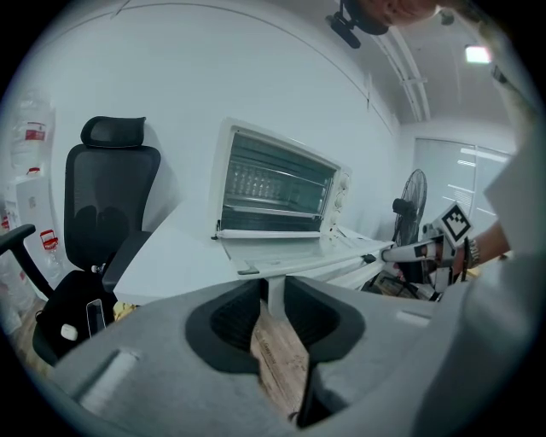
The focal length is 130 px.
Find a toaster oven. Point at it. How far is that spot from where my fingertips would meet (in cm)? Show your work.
Where the fingertips would meet: pixel (281, 275), depth: about 11.0 cm
Toaster oven: pixel (271, 189), depth: about 55.1 cm
Forward = object depth - fingertip depth = 55.1 - 11.0 = 44.1 cm
Right of the fingertips: about -1.1 cm
Down from the fingertips: about -17.1 cm
Total distance = sqrt(forward^2 + right^2 + down^2) = sqrt(44.1^2 + (-1.1)^2 + (-17.1)^2) = 47.3 cm
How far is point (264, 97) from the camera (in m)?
0.595
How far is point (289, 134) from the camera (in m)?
0.737
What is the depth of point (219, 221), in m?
0.268
